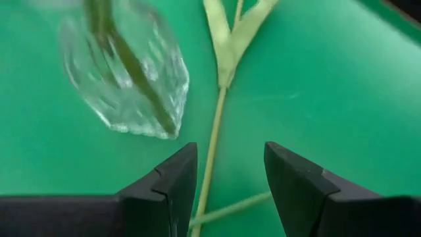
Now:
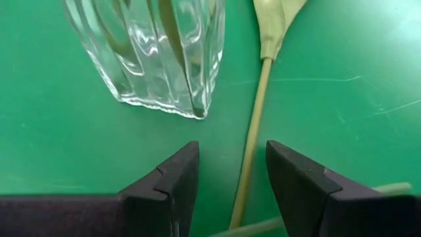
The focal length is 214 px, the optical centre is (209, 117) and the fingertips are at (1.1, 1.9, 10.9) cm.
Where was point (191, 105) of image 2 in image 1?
[163, 130]
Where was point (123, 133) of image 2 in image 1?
[114, 154]
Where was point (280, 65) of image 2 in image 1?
[234, 90]
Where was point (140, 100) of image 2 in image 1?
[126, 128]
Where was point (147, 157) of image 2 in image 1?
[133, 171]
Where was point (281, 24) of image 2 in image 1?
[233, 59]
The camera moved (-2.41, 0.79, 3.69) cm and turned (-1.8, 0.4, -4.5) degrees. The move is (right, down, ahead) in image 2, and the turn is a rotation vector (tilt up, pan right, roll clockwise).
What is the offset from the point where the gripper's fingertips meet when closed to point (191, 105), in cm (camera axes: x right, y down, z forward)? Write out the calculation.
Match in image 1: (163, 130)
Lens distortion: small
Without the rotation = (163, 130) rotated by (1.8, -0.4, 4.5) degrees = (161, 120)
Disparity in x = 161 − 191 = -30 px
Pixels from centre = 161 − 209 = -48 px
Depth = (focal length × move right − pixels from centre × move ahead) / disparity = (214 × (-2.41) − (-48) × 3.69) / (-30) = (-515.74 − (-177.12)) / (-30) = -338.62 / (-30) = 11.3 cm
Right of the camera = (x − centre x) × depth / focal length = (191 − 209) × 11.3 / 214 = -1.0 cm
Down from the camera = (y − centre y) × depth / focal length = (105 − 117) × 11.3 / 214 = -0.6 cm
Offset = (right, down, depth) − fingertips = (-1.0, -0.6, 11.3) − (1.1, 1.9, 10.9) = (-2.1, -2.5, 0.4) cm
Between the fingers? no
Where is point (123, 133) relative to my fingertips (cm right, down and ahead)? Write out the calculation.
Match in image 1: (114, 154)
Lens distortion: small
Without the rotation = (114, 154) rotated by (1.8, -0.4, 4.5) degrees = (110, 140)
Disparity in x = 110 − 123 = -13 px
Pixels from centre = 110 − 209 = -99 px
Depth = (focal length × move right − pixels from centre × move ahead) / disparity = (214 × (-2.41) − (-99) × 3.69) / (-13) = (-515.74 − (-365.31)) / (-13) = -150.43 / (-13) = 11.6 cm
Right of the camera = (x − centre x) × depth / focal length = (123 − 209) × 11.6 / 214 = -4.7 cm
Down from the camera = (y − centre y) × depth / focal length = (133 − 117) × 11.6 / 214 = 0.9 cm
Offset = (right, down, depth) − fingertips = (-4.7, 0.9, 11.6) − (1.1, 1.9, 10.9) = (-5.8, -1.0, 0.7) cm
Between the fingers? no
